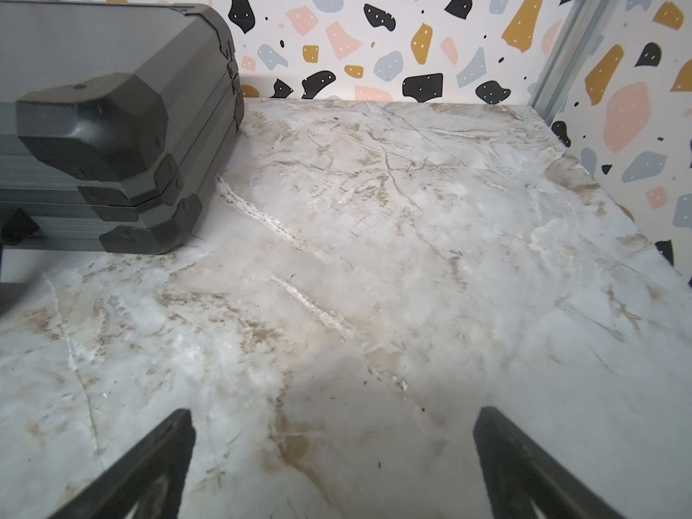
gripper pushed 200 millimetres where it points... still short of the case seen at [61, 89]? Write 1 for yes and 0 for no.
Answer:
0
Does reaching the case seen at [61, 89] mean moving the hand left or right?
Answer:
Left.
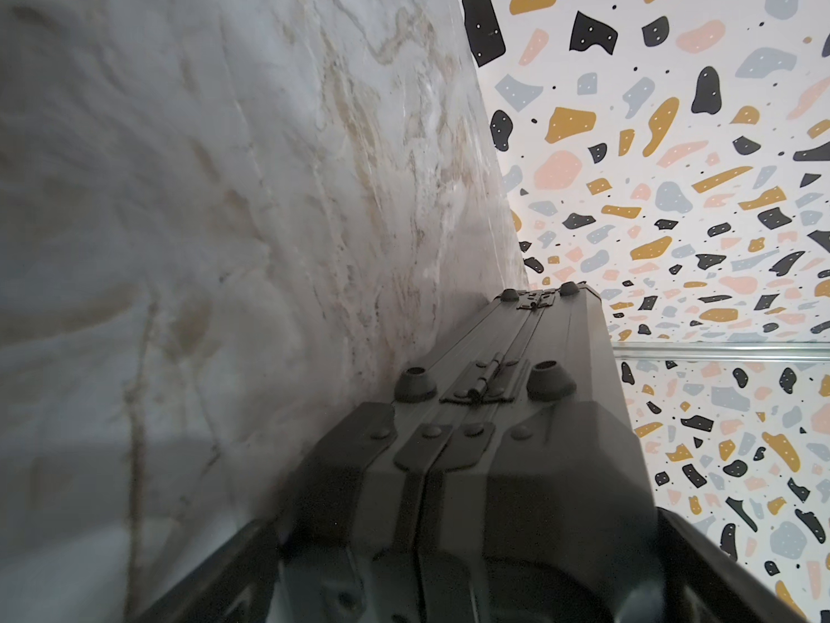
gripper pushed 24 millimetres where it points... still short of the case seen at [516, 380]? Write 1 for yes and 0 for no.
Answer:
1
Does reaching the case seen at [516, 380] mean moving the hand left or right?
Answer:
Right.
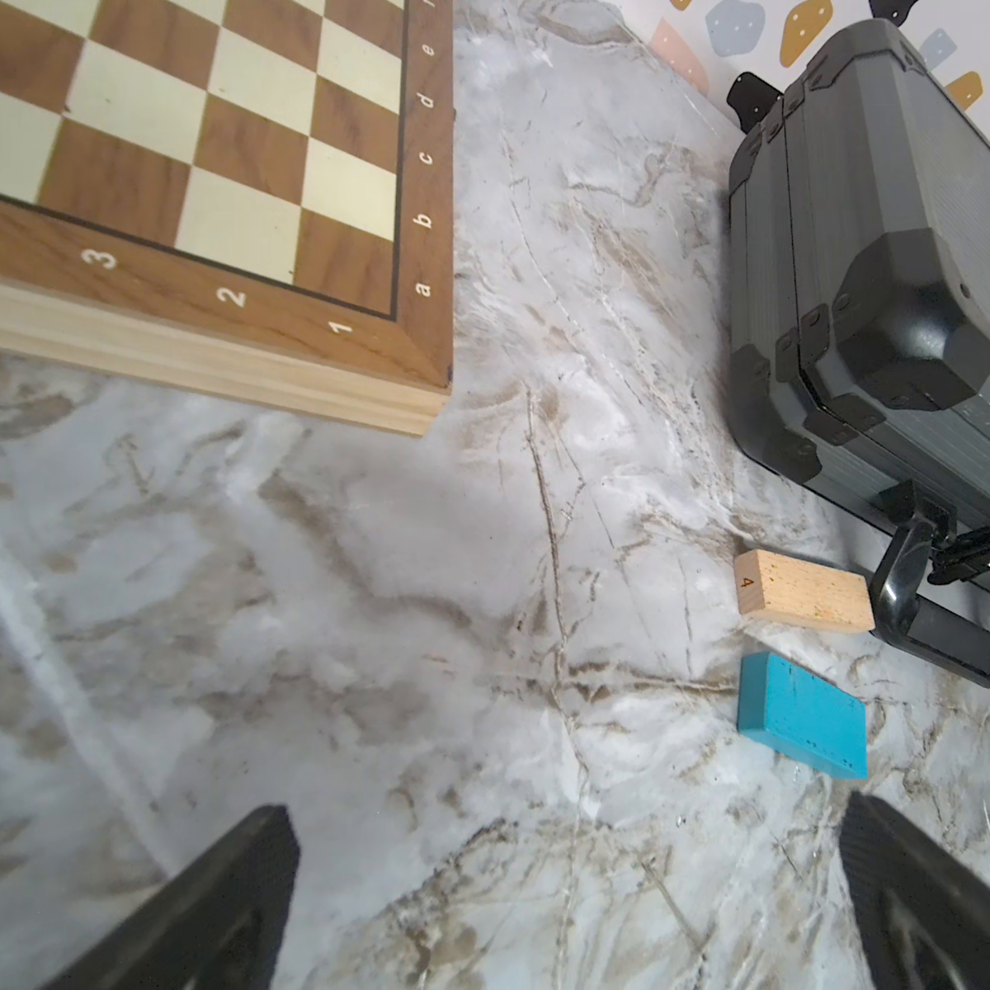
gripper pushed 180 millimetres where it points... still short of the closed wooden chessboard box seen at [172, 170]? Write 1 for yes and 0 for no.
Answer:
0
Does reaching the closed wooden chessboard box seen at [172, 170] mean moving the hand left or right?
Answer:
Left.
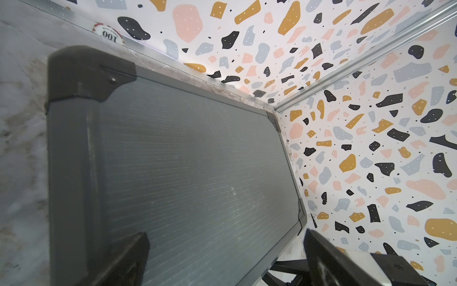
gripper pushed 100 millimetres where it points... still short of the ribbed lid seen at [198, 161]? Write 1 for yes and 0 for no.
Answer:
0
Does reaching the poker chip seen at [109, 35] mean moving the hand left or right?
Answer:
Left.
